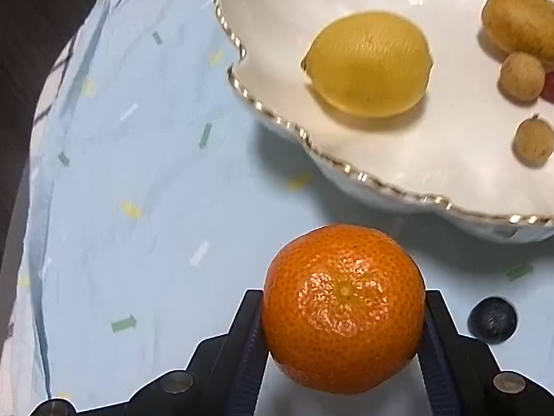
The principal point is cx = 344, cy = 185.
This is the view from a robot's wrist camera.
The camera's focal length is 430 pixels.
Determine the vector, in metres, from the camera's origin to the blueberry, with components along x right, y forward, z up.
[0.064, 0.170, -0.054]
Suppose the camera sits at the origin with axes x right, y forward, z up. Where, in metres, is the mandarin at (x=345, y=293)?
[0.001, 0.100, -0.023]
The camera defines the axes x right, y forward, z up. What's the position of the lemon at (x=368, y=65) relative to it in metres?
[0.012, 0.191, 0.059]
